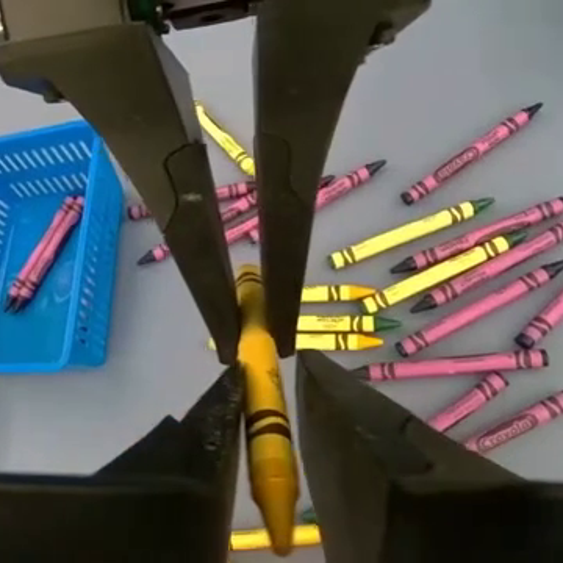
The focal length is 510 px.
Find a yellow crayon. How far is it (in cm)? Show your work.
Pixel: (465, 210)
Edges: (330, 262), (493, 199)
Apparent size = √((493 − 330)² + (262 − 199)²) = 175 px
True size ≈ 9.1 cm
Distance from the camera = focal length × true size / apparent size = 510 × 9.1 / 175 = 26.5 cm
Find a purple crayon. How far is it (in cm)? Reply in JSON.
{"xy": [559, 307], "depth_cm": 23.6}
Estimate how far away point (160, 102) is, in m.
0.096
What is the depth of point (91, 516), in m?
0.035
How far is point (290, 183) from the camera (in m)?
0.103
